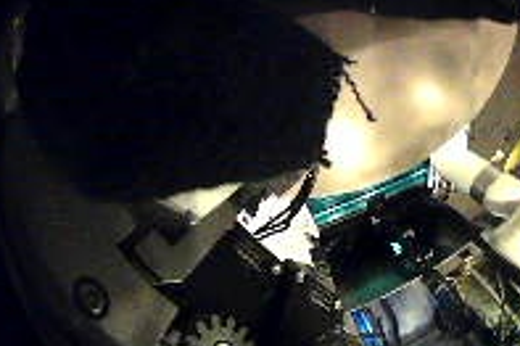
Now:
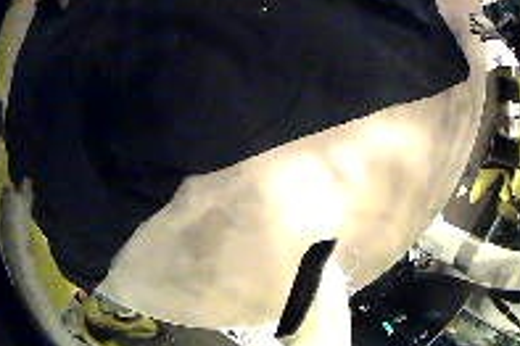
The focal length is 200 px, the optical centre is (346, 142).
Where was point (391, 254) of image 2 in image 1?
[410, 159]
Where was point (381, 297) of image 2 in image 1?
[394, 219]
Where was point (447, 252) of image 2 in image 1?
[465, 180]
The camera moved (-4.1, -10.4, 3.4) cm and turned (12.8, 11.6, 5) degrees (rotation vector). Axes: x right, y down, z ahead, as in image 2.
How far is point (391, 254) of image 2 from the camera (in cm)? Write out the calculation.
Same point in image 1: (410, 159)
Lens distortion: too large to triangulate
Estimated depth ~ 33.5 cm
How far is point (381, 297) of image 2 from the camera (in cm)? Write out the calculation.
Same point in image 1: (394, 219)
Lens distortion: too large to triangulate
Estimated depth ~ 41.1 cm
